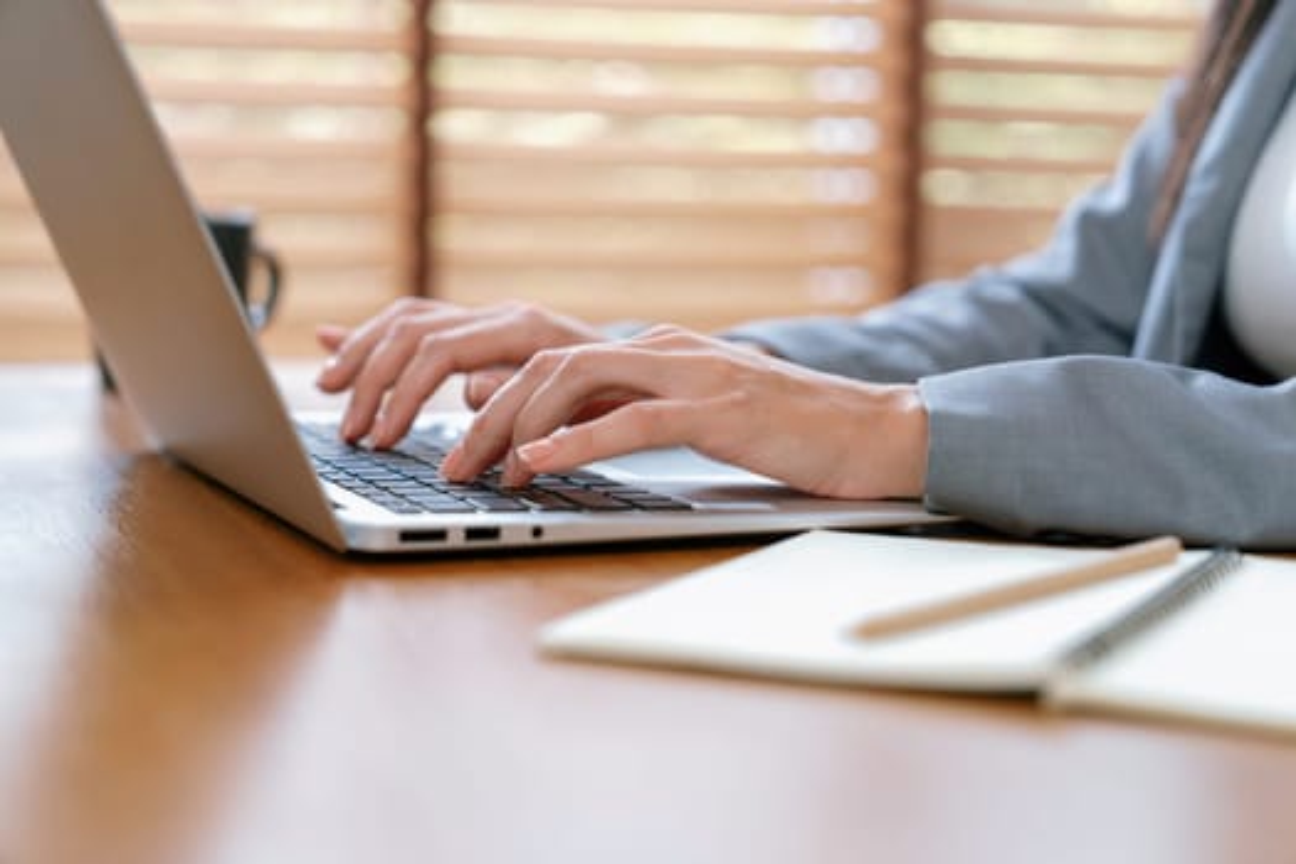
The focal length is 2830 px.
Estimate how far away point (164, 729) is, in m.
0.699
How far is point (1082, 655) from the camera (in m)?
0.724
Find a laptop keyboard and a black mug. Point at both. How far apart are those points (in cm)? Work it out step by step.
Laptop keyboard: pixel (487, 492), depth ≈ 92.7 cm
Black mug: pixel (240, 270), depth ≈ 137.3 cm
Gap in the image plane ≈ 17.5 cm
Depth gap = 137.3 - 92.7 = 44.6 cm
Distance = √(gap in the image plane² + depth gap²) = √(17.5² + 44.6²) = 47.9 cm
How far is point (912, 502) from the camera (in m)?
0.936
